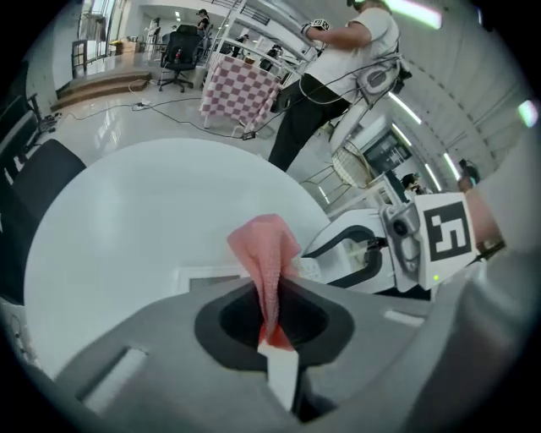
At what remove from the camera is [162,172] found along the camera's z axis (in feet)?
0.468

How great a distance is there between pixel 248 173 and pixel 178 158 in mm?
119

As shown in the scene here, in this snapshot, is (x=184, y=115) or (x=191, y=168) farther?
(x=184, y=115)

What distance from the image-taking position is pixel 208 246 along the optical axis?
0.457ft

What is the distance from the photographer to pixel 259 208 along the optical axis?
0.663 feet

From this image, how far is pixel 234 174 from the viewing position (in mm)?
210

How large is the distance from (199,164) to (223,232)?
11.8 cm

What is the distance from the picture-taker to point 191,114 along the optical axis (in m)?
1.236

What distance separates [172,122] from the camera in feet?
3.427

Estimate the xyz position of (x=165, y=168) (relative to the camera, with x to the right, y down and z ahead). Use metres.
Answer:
(-0.149, -0.062, 0.146)

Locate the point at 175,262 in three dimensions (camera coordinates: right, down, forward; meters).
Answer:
(-0.102, 0.054, 0.114)

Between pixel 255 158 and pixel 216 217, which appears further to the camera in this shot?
pixel 255 158

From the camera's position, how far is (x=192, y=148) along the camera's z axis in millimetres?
187

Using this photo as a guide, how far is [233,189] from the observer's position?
0.195 metres

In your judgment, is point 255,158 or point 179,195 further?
point 255,158

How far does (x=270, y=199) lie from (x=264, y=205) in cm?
2.1

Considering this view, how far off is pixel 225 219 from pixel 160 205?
85 mm

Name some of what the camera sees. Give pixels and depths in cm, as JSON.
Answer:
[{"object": "pink cloth", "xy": [266, 254], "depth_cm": 9.4}]
